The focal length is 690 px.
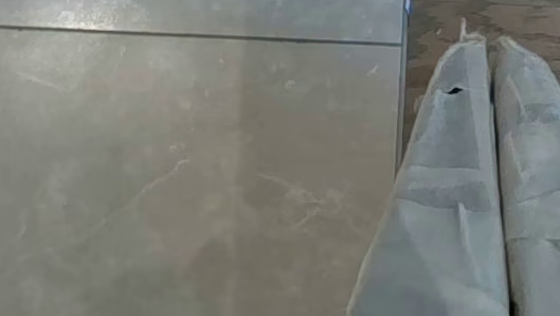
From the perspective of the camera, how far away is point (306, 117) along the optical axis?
0.61 metres

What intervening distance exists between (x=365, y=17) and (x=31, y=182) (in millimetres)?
338

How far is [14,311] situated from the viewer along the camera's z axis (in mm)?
696

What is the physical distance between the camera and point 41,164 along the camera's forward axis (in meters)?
0.67

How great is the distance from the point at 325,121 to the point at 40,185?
0.27 metres

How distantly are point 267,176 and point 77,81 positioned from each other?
19.2 centimetres

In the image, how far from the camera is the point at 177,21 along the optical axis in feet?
2.07

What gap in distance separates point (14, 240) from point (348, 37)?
0.36m

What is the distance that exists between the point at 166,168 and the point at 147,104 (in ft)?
0.19

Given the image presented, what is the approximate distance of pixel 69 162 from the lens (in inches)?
26.26

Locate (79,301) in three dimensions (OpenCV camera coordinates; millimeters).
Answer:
(-172, 127, 677)

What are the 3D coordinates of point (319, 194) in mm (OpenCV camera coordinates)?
(39, 32, 613)

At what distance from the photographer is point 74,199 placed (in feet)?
2.20

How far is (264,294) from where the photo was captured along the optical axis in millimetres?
633

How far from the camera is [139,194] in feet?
2.14

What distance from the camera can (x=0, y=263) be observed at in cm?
69.5

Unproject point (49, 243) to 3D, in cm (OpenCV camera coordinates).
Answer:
(-20.0, 7.4, 68.0)
